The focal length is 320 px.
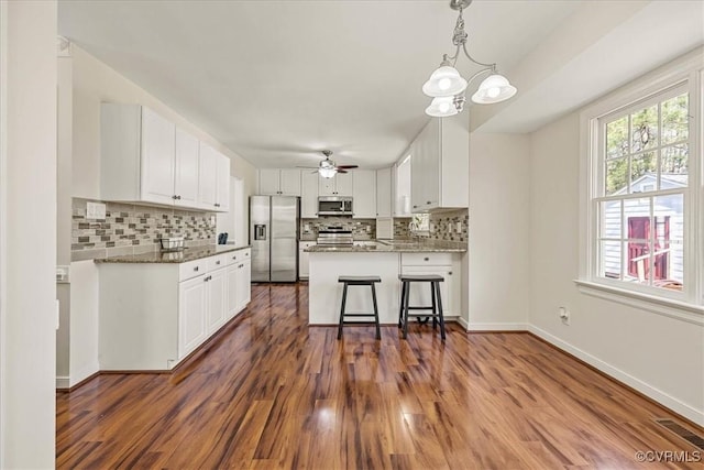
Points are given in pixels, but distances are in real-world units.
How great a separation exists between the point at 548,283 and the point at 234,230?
16.3ft

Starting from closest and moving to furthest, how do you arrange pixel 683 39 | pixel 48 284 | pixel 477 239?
pixel 48 284, pixel 683 39, pixel 477 239

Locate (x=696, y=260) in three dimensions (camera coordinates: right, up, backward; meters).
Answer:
(2.04, -0.15, -1.91)

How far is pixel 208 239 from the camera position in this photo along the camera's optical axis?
4547 millimetres

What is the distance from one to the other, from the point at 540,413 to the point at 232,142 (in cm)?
482

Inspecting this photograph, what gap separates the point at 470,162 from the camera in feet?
11.9

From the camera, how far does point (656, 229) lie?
2.20 metres

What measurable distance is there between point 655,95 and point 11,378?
353 centimetres

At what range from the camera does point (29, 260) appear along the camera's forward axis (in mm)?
944

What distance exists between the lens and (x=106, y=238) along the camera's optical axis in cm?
264

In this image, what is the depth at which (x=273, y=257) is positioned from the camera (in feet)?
21.3

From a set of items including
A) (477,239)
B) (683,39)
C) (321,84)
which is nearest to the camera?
(683,39)

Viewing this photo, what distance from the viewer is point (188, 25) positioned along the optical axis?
6.72ft

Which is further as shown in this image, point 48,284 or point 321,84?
point 321,84

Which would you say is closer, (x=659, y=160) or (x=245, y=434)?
(x=245, y=434)

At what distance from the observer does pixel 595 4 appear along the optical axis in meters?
1.79

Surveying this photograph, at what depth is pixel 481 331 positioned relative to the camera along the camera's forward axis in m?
3.57

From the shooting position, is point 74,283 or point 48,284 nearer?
point 48,284

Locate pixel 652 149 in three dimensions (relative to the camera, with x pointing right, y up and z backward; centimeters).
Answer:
(206, 59, -222)

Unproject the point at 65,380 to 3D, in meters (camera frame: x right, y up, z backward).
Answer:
(-1.97, -1.00, -2.22)

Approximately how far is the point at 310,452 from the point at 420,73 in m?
2.79

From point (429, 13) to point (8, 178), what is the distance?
212 centimetres

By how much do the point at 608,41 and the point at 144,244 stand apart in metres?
3.86
